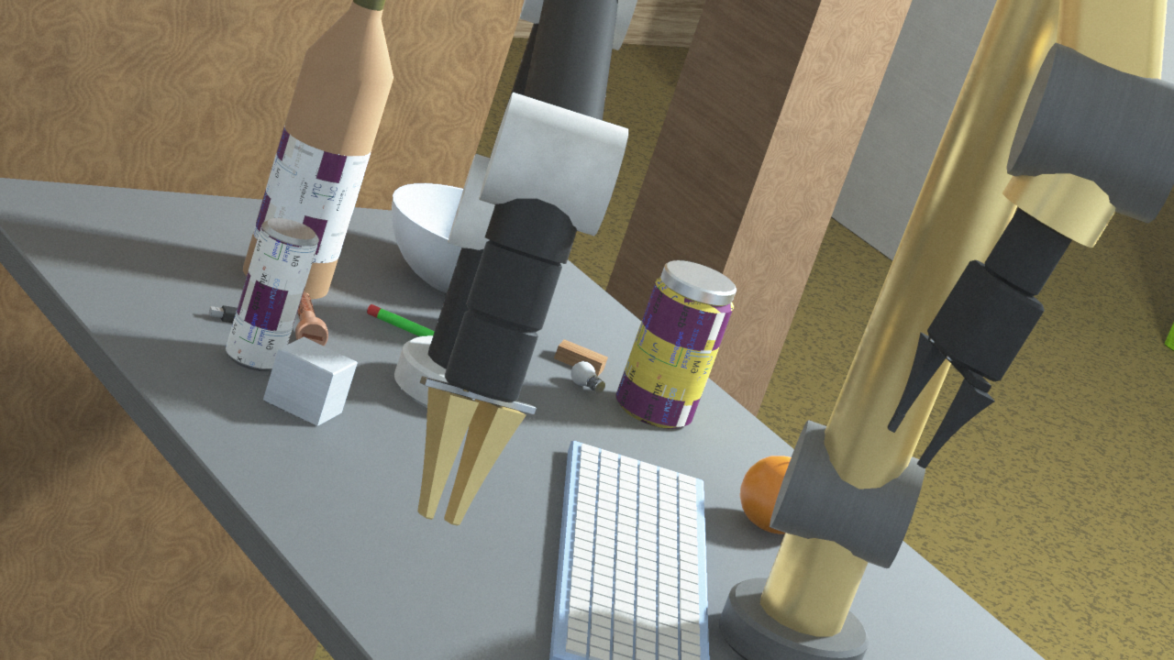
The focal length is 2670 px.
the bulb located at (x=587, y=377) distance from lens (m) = 2.64
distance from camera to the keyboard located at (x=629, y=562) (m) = 2.27
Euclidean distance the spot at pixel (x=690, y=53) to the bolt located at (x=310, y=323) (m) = 1.70
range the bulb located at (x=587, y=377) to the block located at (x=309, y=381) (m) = 0.37
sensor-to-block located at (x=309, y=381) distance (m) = 2.36
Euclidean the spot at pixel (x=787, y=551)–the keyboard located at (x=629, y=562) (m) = 0.15
